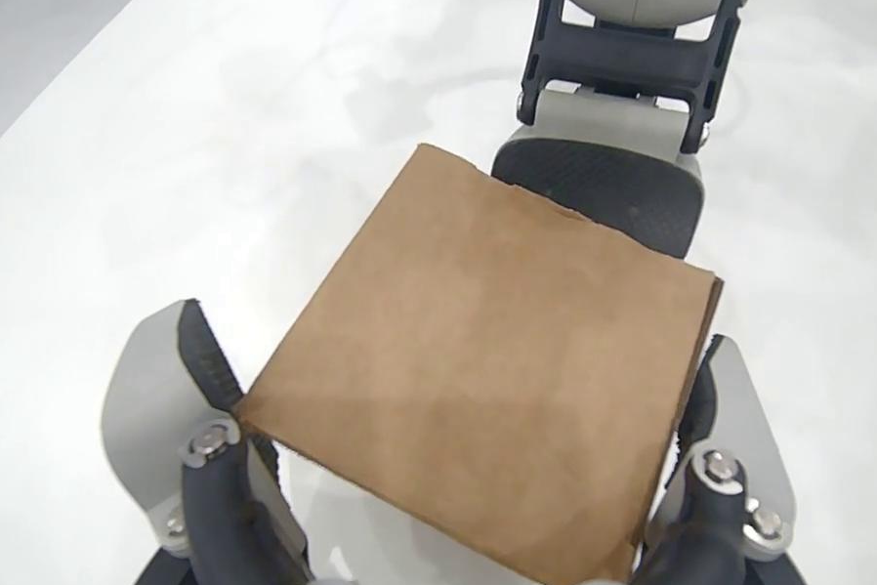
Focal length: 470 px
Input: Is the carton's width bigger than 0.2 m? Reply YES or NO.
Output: NO.
